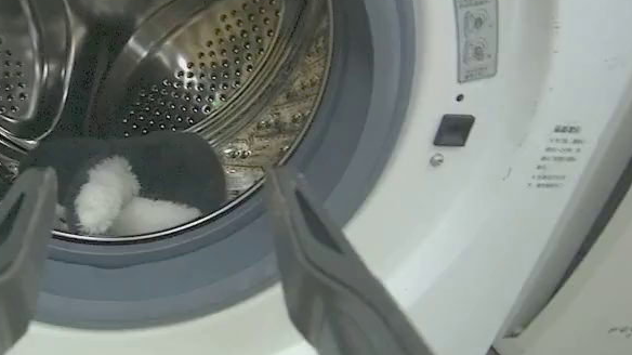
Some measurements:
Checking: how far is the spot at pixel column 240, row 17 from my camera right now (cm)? 66.2
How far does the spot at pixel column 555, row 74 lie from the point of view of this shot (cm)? 35.5
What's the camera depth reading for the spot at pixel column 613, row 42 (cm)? 35.8
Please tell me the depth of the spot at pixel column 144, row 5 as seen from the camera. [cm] 60.7
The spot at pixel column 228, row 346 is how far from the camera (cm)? 41.4
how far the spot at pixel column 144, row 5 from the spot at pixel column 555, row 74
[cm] 44.8
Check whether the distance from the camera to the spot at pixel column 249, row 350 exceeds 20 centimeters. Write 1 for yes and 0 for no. 1
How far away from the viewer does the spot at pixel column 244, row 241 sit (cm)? 40.5
